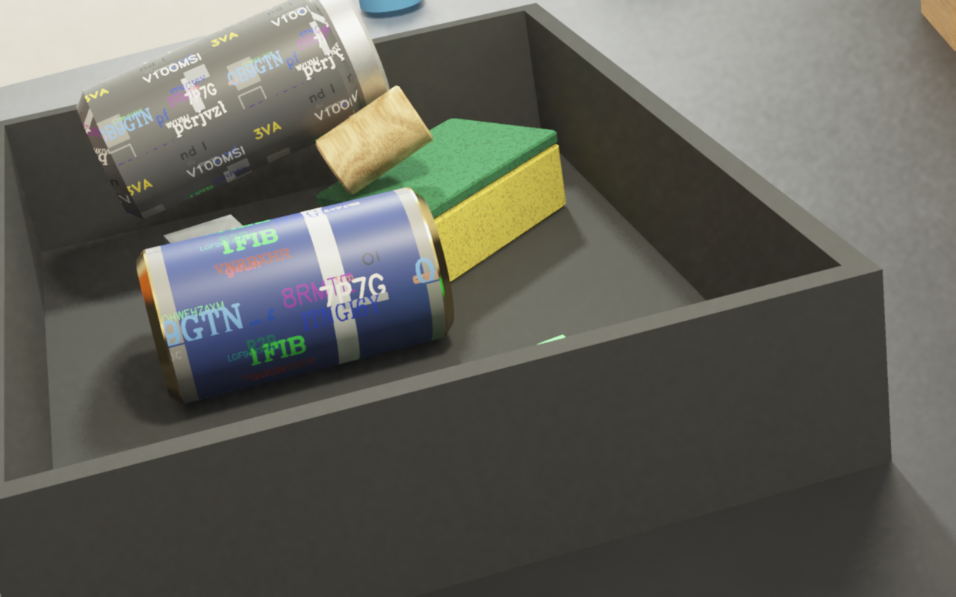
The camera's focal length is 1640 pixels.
Q: How far off is the cylinder @ (373, 140) from whoever took this picture? I need it in centimetres. Roughly is fine.
A: About 75 centimeters.
Q: How far off is the spot at (206, 244) from whoever took this picture? I need it in centimetres. Roughly is fine.
A: About 67 centimeters.
Q: How far off is the jar @ (231, 102) from whoever took this picture? I need it in centimetres. Roughly is fine.
A: About 74 centimeters.
Q: How far off is the can @ (296, 294) from whoever took this picture? I need it in centimetres. Roughly is fine.
A: About 66 centimeters.
Q: How far off is the spot at (502, 60) from whoever took this picture? I need it in centimetres. Roughly is fine.
A: About 90 centimeters.
Q: How far off is the spot at (44, 475) from whoever took this picture? I need it in centimetres. Roughly is fine.
A: About 50 centimeters.
Q: what's the real distance the spot at (206, 244) to the jar @ (231, 102)
I need it in centimetres. Roughly is fine.
A: About 9 centimeters.
